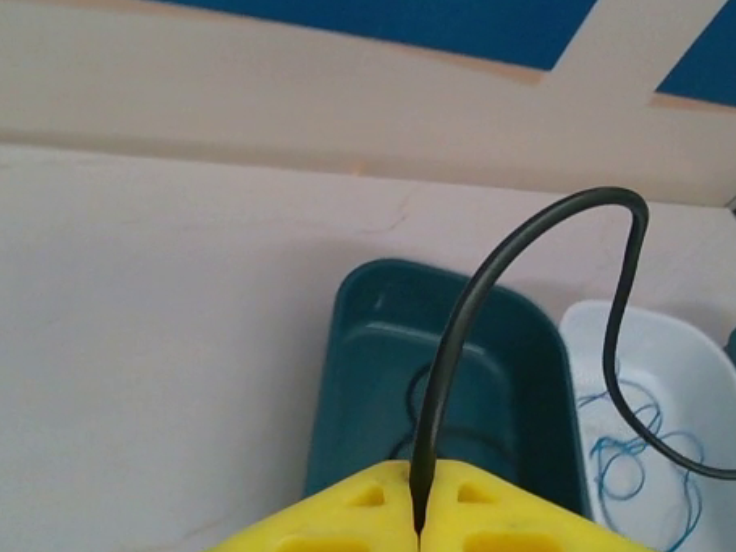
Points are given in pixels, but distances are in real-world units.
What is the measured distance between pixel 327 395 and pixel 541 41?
33.8 centimetres

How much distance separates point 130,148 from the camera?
49.7cm

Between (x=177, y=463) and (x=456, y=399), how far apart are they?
19.1 centimetres

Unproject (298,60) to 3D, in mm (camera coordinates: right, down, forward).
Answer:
(-51, -158, 467)

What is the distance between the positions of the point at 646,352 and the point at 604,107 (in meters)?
0.233

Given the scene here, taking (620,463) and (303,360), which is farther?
(620,463)

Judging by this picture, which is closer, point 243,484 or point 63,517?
point 63,517

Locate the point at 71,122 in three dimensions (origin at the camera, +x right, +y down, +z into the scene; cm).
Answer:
(-21.2, -11.0, 46.6)

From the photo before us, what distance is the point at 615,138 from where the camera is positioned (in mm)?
625

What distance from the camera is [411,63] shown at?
1.614 ft

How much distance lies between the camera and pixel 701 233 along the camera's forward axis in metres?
0.697

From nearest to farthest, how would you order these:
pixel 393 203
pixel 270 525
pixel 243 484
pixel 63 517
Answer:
pixel 270 525
pixel 63 517
pixel 243 484
pixel 393 203

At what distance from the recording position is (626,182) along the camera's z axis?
69.1cm

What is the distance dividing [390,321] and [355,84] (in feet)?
0.613

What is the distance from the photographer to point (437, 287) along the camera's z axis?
17.37 inches

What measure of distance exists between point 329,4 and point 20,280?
0.880 ft

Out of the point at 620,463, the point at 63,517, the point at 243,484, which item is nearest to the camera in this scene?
the point at 63,517

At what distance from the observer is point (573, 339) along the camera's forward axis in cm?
49.3

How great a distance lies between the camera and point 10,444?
350 millimetres

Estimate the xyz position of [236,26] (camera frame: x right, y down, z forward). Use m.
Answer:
(-0.089, -0.169, 0.434)

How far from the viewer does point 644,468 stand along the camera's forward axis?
47.0 centimetres

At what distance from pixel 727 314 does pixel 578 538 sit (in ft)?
2.144
